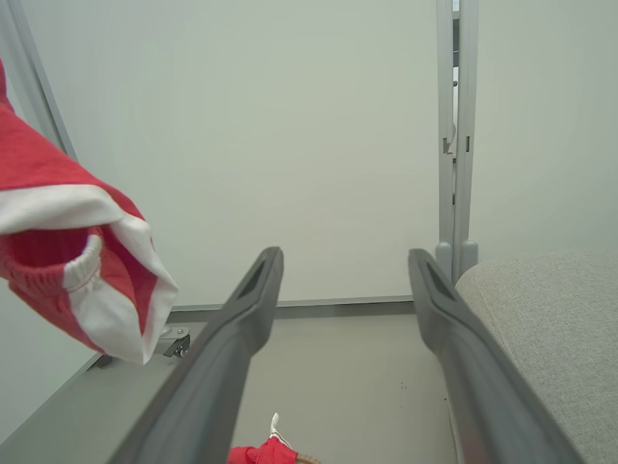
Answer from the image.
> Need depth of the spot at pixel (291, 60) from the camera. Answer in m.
Estimated at 0.699 m.
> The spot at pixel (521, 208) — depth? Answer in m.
About 0.721 m.
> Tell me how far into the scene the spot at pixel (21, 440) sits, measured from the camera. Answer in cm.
That's 74.7 cm.
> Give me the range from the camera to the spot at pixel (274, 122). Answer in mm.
The spot at pixel (274, 122) sits about 758 mm away.
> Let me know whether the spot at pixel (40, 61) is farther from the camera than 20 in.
Yes.
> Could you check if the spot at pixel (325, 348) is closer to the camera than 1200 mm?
Yes.
